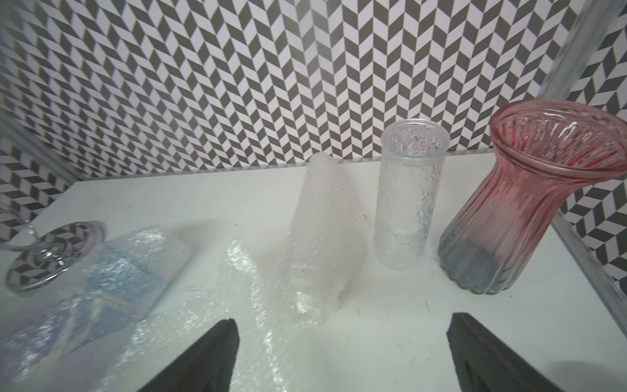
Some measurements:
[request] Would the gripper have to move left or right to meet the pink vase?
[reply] right
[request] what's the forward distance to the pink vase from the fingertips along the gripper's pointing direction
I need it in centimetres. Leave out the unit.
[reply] 14.7
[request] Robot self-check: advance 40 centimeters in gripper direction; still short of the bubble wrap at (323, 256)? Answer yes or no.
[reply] No.
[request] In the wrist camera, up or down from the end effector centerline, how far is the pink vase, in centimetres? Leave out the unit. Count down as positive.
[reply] -4.2
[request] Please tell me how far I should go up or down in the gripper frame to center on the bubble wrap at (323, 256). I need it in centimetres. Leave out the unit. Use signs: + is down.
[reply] 10.6
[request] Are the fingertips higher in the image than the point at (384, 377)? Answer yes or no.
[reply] Yes.
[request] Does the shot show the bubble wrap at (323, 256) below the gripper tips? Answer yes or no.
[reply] No.
